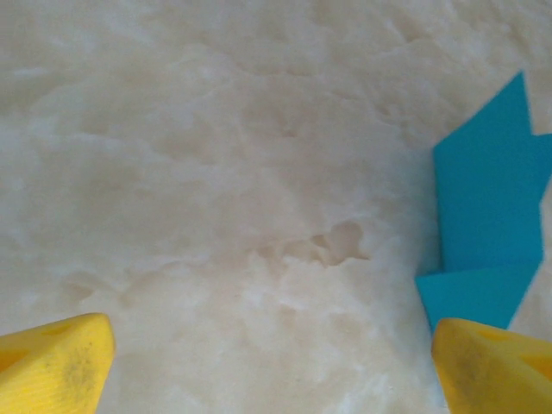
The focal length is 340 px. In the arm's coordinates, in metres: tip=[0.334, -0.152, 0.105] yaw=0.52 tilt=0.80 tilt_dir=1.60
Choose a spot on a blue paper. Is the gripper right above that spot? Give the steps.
Blue paper: at (493, 166)
Where the gripper would land: (194, 312)
Gap right in the image ≈ 0.157 m
Gap up in the image ≈ 0.083 m
Image right, in the arm's axes = (cos(yaw), sin(yaw)) = (cos(0.52), sin(0.52)) = (0.868, 0.497)
Image up, in the arm's axes = (-sin(yaw), cos(yaw)) = (-0.497, 0.868)
Move = gap right * image right + gap up * image up = 0.157 * (0.868, 0.497) + 0.083 * (-0.497, 0.868) = (0.095, 0.150) m
Goal = tip + move = (0.334, -0.152) + (0.095, 0.150) = (0.429, -0.002) m
Distance to move = sqrt(0.095^2 + 0.150^2) = 0.178 m
Lined up (within 0.02 m)? 0.178 >= 0.02, so no
